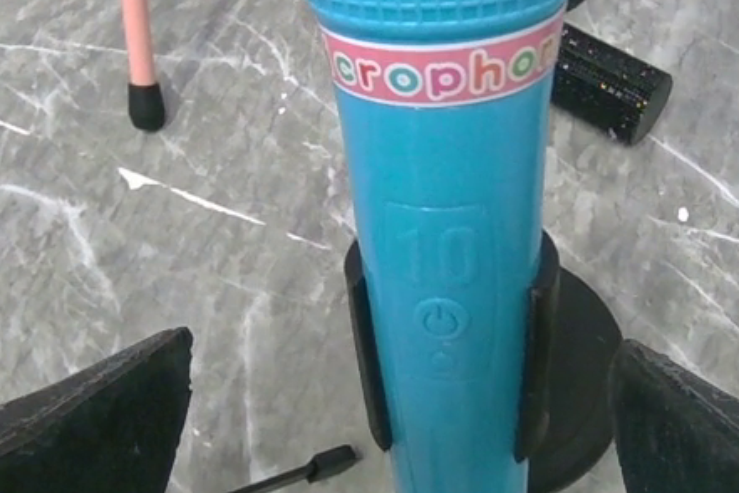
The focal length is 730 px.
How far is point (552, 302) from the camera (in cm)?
13.3
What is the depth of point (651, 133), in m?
0.379
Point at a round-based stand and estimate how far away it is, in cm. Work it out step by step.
Position in the image: (573, 446)
Edges: (563, 489), (596, 295)
Apparent size = sqrt((596 - 563)^2 + (489 - 295)^2) = 197 px
Actual size ≈ 8.8 cm
Distance = focal length * actual size / apparent size = 730 * 8.8 / 197 = 32.6 cm
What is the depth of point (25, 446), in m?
0.089
